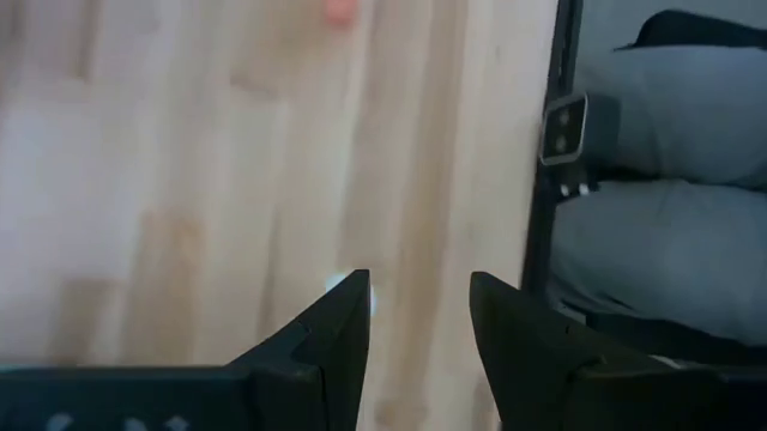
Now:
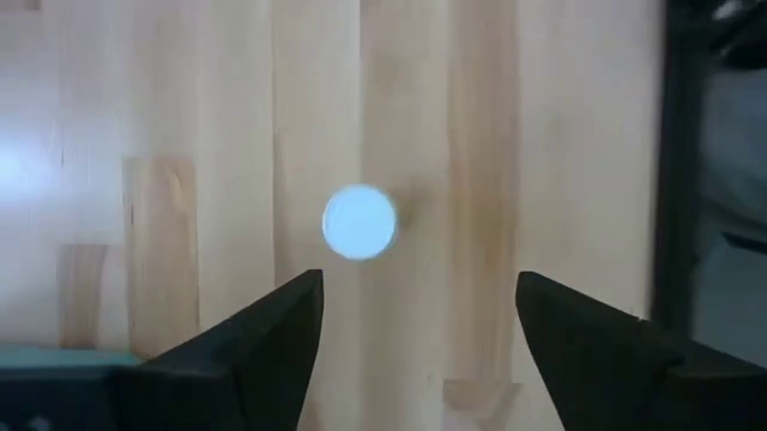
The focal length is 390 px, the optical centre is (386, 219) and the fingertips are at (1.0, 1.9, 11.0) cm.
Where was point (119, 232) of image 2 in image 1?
[126, 271]
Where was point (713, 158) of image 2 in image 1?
[557, 246]
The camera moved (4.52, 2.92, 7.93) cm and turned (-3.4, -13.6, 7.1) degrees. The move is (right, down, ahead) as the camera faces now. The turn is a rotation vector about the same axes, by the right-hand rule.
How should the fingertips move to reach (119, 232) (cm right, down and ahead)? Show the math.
In image 1: (126, 271)
Lens distortion: small
Without the rotation = (126, 271) rotated by (3.4, 13.6, -7.1) degrees = (250, 266)
Shift in x = 250 - 119 = 131 px
Pixels from centre = 250 - 386 = -136 px
Depth = (focal length · move right - pixels from centre · move ahead) / shift = (390 · 4.52 - (-136) · 7.93) / 131 = (1762.8 - (-1078.48)) / 131 = 2841.28 / 131 = 21.7 cm
Right of the camera ≈ -15.1 cm
Down from the camera ≈ 0.8 cm
Offset = (right, down, depth) - fingertips = (-15.1, 0.8, 21.7) - (1.0, 1.9, 11.0) = (-16.1, -1.1, 10.7) cm
Would the fingertips close on that exact spot? no
